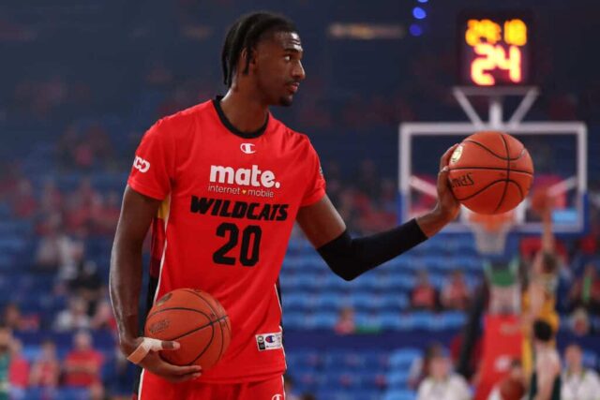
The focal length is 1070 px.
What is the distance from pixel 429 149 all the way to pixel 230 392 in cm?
1505

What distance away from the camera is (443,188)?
3.46 metres

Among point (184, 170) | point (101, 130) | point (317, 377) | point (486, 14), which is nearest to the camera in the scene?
point (184, 170)

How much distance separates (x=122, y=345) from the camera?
3.04 m

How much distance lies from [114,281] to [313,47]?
1755 cm

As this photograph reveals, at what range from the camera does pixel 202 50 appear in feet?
69.7

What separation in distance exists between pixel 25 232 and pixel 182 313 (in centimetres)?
1513

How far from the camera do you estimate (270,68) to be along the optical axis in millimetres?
3191

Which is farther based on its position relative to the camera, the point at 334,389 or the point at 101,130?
the point at 101,130

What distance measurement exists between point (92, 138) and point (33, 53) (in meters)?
3.34

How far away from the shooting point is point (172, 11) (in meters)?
21.4

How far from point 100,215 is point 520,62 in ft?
32.0

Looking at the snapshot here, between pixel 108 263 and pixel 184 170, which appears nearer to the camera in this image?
pixel 184 170

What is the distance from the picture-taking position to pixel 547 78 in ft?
64.0

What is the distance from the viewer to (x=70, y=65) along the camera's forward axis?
850 inches

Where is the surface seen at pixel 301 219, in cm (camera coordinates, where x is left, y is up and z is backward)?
(0, -6, -347)

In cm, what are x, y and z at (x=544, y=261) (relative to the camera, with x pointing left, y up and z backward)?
(-197, -50, -864)

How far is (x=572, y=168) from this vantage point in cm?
1616

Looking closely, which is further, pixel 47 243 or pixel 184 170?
pixel 47 243

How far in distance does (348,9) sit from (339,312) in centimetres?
745

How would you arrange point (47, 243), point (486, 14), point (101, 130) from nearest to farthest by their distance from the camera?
point (486, 14), point (47, 243), point (101, 130)

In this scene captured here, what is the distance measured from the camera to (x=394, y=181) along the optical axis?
17.8 meters

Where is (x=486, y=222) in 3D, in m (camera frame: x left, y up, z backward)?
(-1.86, -0.22, -10.70)
